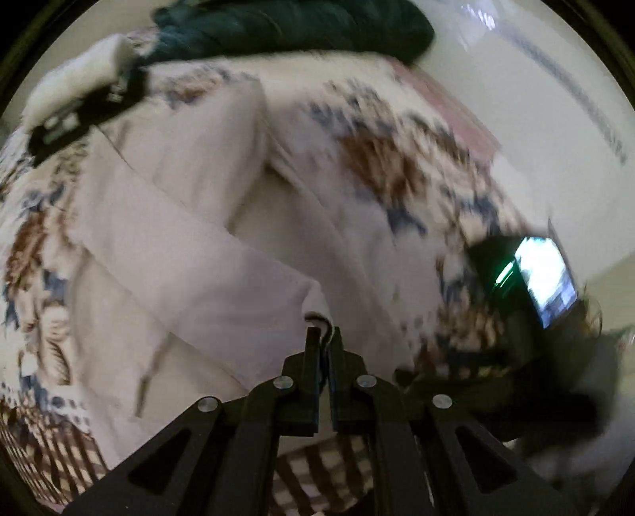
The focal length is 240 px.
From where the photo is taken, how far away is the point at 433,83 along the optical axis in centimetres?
50.1

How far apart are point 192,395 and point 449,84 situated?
3.469 feet

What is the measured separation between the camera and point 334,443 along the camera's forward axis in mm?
174

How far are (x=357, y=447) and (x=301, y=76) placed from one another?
538mm

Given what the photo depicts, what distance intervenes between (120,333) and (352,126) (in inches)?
14.54

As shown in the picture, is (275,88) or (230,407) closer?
(230,407)

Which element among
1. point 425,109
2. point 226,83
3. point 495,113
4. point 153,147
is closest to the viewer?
point 153,147

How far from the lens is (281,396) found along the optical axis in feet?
0.23

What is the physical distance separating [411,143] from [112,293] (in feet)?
1.40

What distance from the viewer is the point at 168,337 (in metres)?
0.17

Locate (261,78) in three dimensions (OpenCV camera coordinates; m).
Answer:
(-0.097, -0.323, 0.311)

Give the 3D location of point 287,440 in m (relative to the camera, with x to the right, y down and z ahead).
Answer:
(-0.026, 0.148, 0.167)

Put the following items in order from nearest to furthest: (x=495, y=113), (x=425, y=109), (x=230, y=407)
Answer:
(x=230, y=407) → (x=425, y=109) → (x=495, y=113)

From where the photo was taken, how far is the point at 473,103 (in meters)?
0.55

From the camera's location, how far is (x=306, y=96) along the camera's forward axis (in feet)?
1.01

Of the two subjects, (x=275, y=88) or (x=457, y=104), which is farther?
(x=457, y=104)

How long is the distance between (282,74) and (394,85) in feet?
0.79

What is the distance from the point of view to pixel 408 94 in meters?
0.39

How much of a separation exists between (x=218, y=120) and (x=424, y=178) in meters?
0.29

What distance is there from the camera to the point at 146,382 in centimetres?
14.7

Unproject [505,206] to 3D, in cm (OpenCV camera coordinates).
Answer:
(36.0, -11.6, 34.9)

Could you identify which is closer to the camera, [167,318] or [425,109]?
[167,318]

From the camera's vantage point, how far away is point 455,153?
34.9cm
